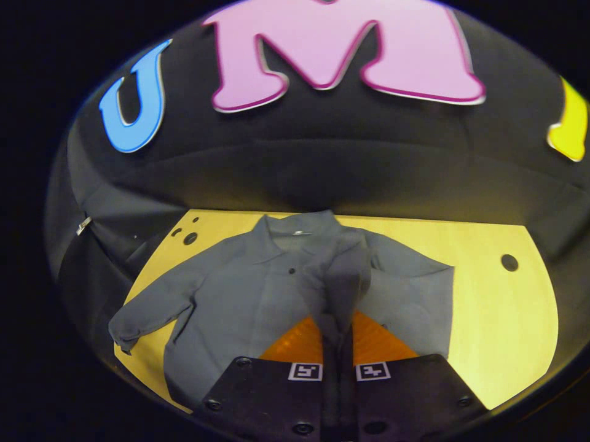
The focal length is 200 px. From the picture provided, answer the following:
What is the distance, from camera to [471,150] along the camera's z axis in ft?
0.608

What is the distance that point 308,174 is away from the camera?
345 millimetres

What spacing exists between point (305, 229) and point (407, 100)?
36.0 centimetres

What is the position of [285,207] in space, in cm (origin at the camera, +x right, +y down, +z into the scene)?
(-2.4, -3.9, 48.7)

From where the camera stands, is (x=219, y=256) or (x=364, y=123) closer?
(x=364, y=123)

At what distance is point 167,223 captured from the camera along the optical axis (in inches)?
27.42

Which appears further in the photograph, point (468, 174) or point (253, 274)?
point (253, 274)

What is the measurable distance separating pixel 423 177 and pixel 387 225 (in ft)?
0.558

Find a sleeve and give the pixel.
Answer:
(346, 276)

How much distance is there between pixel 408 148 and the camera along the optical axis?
9.10 inches

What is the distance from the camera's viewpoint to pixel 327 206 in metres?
0.442

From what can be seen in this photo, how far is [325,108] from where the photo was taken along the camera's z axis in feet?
0.691

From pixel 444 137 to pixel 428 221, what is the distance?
267 mm

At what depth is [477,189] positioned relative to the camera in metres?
0.247

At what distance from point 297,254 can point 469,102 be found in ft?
1.402

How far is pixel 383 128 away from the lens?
215 mm

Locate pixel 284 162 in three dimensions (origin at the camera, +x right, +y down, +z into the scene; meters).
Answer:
(-0.020, -0.113, 0.327)

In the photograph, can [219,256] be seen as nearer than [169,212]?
Yes
